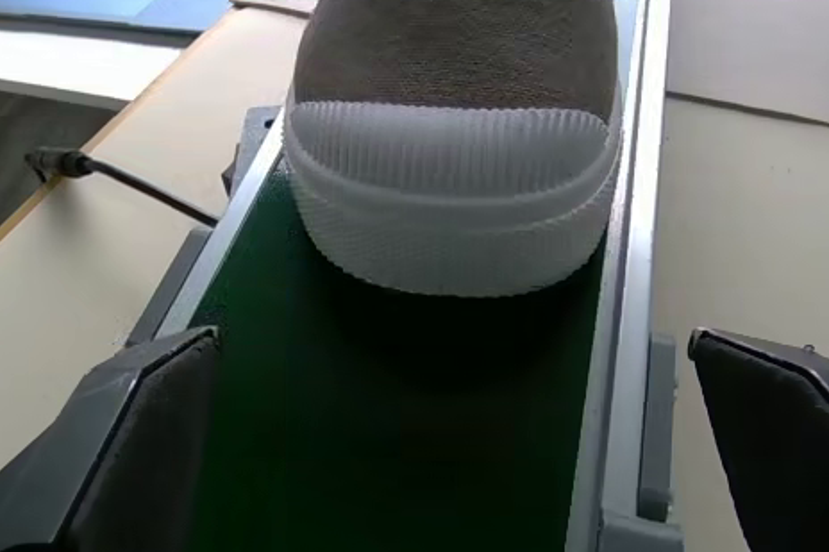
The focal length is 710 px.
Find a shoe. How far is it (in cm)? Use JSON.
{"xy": [454, 106], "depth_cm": 11.7}
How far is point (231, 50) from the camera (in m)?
0.319
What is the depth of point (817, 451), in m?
0.073
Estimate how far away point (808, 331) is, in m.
0.202
